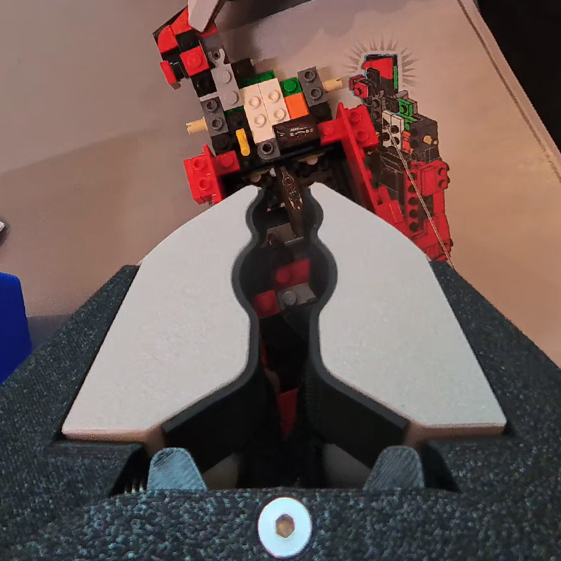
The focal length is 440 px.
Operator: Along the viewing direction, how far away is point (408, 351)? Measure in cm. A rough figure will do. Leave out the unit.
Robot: 8
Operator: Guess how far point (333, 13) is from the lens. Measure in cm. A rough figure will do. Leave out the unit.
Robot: 18
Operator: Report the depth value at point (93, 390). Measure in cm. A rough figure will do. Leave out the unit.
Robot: 7
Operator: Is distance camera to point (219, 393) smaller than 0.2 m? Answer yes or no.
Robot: Yes.
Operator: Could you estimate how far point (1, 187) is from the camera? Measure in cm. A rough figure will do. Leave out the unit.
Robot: 19
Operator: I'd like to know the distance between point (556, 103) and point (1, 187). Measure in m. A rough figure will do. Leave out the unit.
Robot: 0.23
